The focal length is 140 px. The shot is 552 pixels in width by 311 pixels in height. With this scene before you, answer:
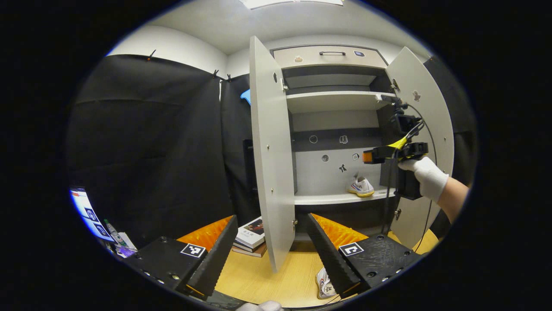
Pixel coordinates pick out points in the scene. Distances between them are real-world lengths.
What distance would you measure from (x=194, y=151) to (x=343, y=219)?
0.927m

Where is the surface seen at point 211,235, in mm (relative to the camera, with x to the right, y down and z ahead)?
(-53, 75, 90)

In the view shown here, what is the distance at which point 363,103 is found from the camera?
1.553 feet

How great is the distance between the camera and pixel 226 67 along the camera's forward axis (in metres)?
1.362

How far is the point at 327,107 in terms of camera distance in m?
0.572

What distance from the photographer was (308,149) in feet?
2.278

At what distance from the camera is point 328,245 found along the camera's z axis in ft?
0.248

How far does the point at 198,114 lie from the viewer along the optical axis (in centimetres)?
77.6

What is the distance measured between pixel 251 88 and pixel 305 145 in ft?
1.744

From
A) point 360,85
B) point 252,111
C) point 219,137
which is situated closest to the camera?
point 252,111

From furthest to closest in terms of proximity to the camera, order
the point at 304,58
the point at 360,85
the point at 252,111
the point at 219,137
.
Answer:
the point at 219,137 > the point at 360,85 > the point at 304,58 > the point at 252,111

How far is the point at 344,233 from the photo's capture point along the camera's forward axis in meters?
0.088

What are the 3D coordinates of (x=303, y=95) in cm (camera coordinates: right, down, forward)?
(10.3, -24.9, 43.8)

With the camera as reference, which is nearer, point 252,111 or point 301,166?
point 252,111

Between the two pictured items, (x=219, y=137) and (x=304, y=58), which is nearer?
(x=304, y=58)

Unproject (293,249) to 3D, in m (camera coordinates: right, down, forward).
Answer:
(0.088, 0.487, 0.505)

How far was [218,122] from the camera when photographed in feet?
3.083

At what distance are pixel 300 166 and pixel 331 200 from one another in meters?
0.308

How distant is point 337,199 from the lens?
431mm

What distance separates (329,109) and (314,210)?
581 millimetres

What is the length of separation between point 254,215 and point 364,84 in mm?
1266

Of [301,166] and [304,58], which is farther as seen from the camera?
[301,166]

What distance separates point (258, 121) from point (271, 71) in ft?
0.704
